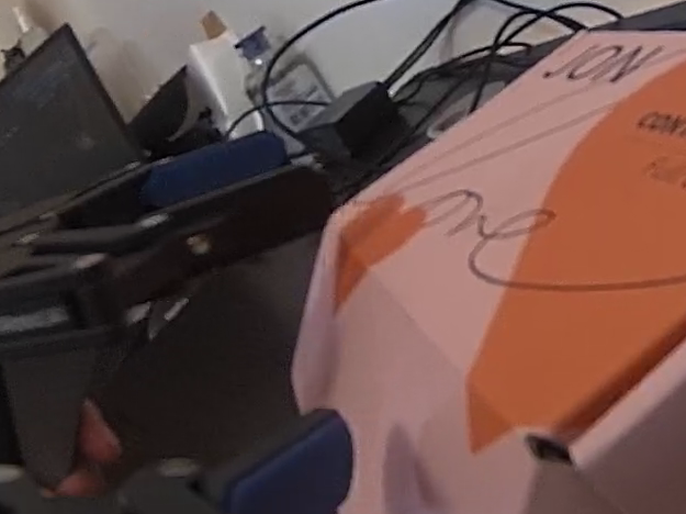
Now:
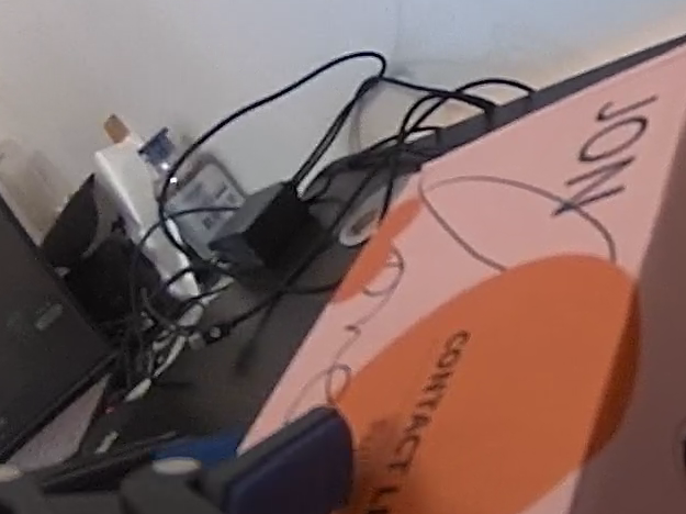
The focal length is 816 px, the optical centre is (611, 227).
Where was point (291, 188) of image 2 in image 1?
[382, 89]
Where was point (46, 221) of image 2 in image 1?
[135, 105]
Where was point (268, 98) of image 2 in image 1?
[364, 1]
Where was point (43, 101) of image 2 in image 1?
out of view
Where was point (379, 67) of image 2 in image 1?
out of view
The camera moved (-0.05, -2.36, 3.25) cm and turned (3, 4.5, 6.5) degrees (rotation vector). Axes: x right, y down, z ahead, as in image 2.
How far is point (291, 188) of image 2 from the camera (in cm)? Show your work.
In image 1: (382, 89)
Lens distortion: too large to triangulate
Depth by eye ≈ 53.2 cm
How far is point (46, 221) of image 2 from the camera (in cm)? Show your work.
In image 1: (135, 105)
Lens distortion: too large to triangulate
Depth by eye ≈ 89.1 cm
